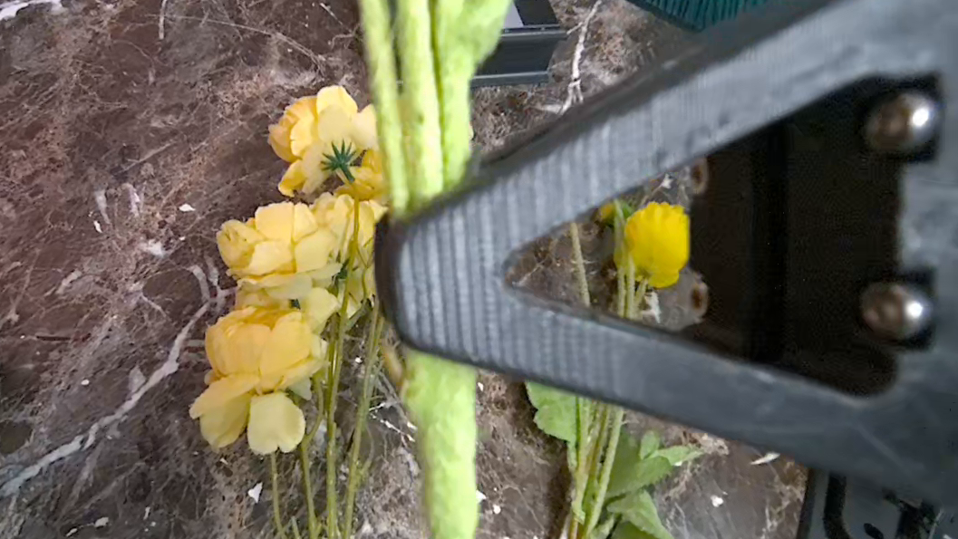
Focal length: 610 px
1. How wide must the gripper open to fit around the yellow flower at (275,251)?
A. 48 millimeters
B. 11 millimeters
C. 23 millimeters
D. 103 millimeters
A
